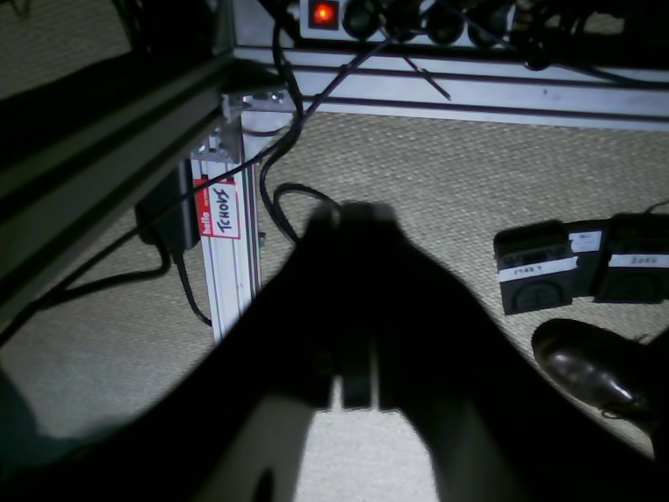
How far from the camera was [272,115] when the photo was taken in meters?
0.56

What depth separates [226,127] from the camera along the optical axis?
54.5 cm

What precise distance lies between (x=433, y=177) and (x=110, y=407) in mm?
744

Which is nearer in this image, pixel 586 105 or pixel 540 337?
pixel 586 105

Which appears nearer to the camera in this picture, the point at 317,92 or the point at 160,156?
the point at 160,156

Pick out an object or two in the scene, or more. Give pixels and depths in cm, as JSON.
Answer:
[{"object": "power strip", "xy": [403, 17], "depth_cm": 49.9}, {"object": "shoe", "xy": [586, 370], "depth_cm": 66.6}]

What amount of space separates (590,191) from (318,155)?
0.36 metres

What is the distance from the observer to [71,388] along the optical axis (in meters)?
0.92

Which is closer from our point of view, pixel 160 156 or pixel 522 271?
pixel 160 156

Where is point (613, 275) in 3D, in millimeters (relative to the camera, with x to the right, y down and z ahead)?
(377, 34, 620)

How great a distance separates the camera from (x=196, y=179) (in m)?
0.59

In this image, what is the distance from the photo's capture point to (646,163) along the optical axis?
581mm

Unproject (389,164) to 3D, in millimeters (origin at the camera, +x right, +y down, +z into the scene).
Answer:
(73, -111, 626)

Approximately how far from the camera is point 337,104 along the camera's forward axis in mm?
538

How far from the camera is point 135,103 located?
0.33 meters

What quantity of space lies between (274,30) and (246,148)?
13.1 cm

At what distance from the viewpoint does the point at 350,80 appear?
0.53 metres

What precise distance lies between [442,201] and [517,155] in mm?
110
